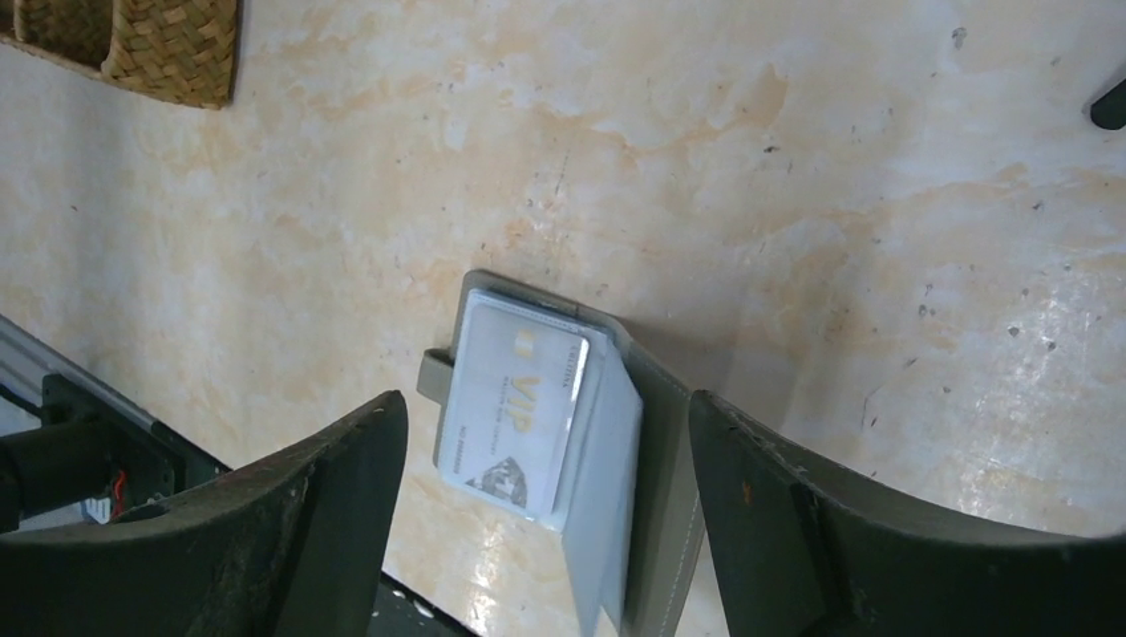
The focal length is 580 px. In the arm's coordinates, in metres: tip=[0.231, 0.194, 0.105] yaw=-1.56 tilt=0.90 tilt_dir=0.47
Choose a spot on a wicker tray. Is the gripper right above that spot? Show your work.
Wicker tray: pixel (146, 45)
Going straight down, the gripper lands at: (635, 367)
Offset right in the picture: about -0.252 m
Offset up in the picture: about 0.144 m
Picture right, in the arm's axes = (cos(yaw), sin(yaw)) = (cos(-1.56), sin(-1.56)) = (0.011, -1.000)
Picture up, in the arm's axes = (-sin(yaw), cos(yaw)) = (1.000, 0.011)
Move = offset right * picture right + offset up * picture up = -0.252 * (0.011, -1.000) + 0.144 * (1.000, 0.011) = (0.141, 0.254) m
Goal = tip + move = (0.231, 0.194) + (0.141, 0.254) = (0.372, 0.448) m
Length of the move = sqrt(0.141^2 + 0.254^2) = 0.291 m
Lined up (within 0.02 m)? 0.291 >= 0.02, so no
